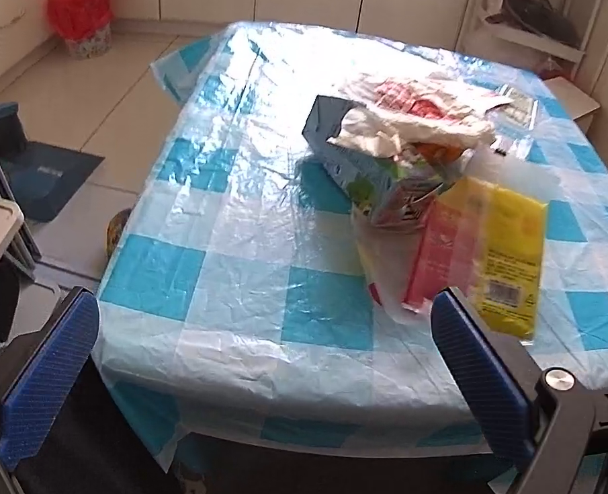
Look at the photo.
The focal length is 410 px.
> What is the distance between the camera and the spot at 207,237? I need it in cm.
27.3 cm
> Could you estimate how far the spot at 60,181 is from the camera? I need it in cm.
77.5 cm
> How much distance separates the camera from the red-lined bin @ 78,15? I need it in cm.
104.9 cm
> Give me the range from the camera to the spot at 367,357. I need it in cm.
23.3 cm
> The spot at 223,154 and the spot at 546,76: how much farther off is the second one? I need it in cm.
69.7 cm
> Let me know the depth of the blue-and-white checked cover @ 238,275. I need it in cm.
25.8 cm
> What's the camera's distance to the spot at 298,184? I need it in cm.
32.0 cm
